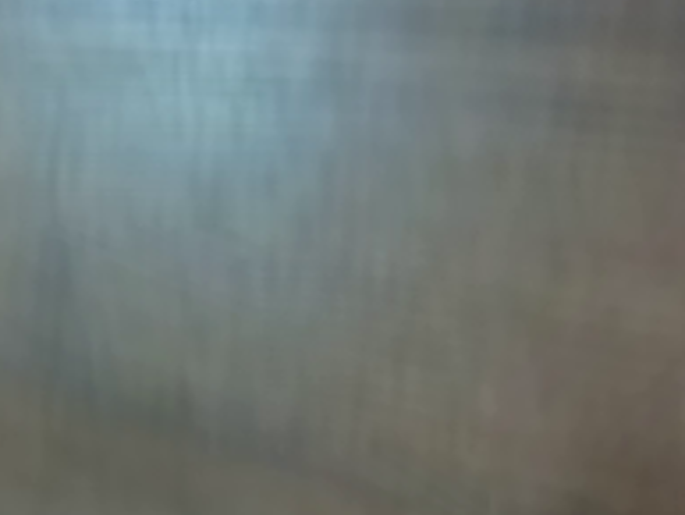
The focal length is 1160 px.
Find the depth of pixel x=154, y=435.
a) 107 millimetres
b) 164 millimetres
b

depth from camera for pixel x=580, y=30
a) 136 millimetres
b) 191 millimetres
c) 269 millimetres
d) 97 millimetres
a

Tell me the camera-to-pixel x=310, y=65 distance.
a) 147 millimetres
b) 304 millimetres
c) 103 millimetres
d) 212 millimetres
a

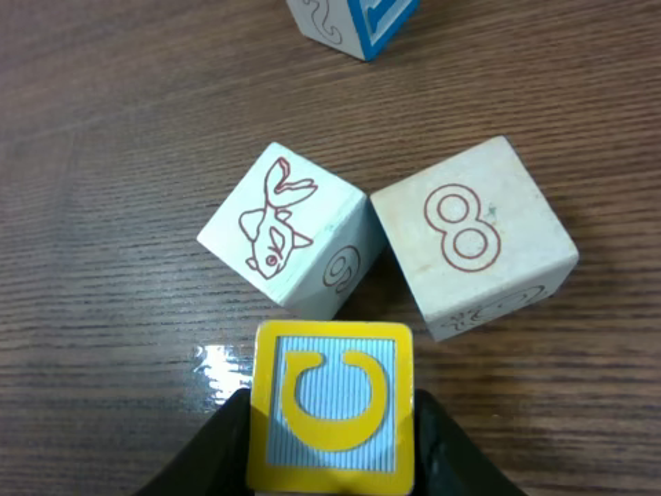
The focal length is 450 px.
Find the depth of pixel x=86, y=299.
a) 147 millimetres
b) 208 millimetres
a

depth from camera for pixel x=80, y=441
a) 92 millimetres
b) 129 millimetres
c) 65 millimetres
b

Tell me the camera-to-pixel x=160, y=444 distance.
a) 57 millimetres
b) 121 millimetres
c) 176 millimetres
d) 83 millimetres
b

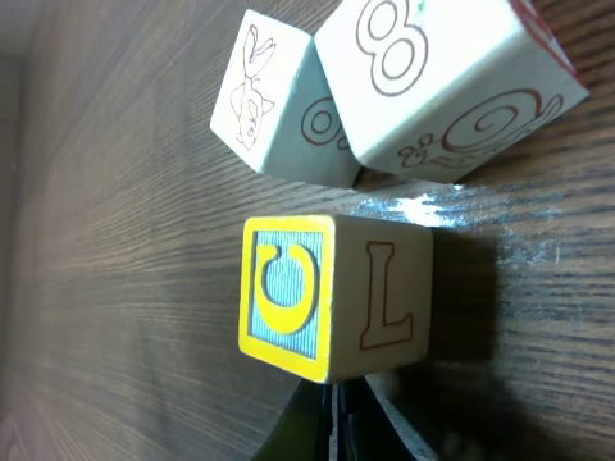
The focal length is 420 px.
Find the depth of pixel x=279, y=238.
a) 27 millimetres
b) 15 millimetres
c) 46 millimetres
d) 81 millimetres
d

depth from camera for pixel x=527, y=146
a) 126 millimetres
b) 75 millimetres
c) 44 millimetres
b

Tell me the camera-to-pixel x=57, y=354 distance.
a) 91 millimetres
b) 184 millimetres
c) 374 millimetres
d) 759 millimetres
c

